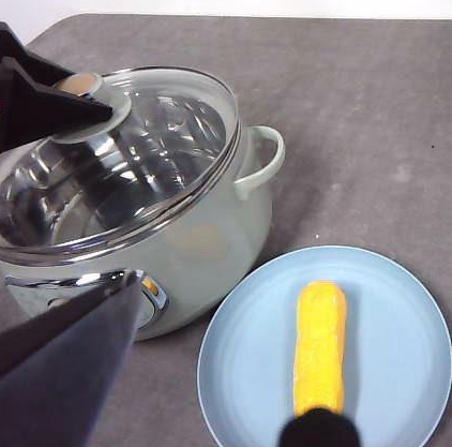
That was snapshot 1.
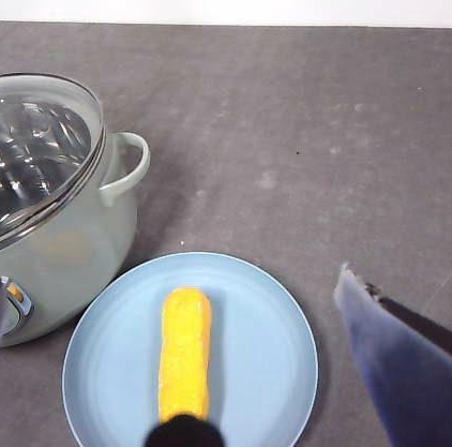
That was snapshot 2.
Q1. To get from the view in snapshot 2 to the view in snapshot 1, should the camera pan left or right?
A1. left

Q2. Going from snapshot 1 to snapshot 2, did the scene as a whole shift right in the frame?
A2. no

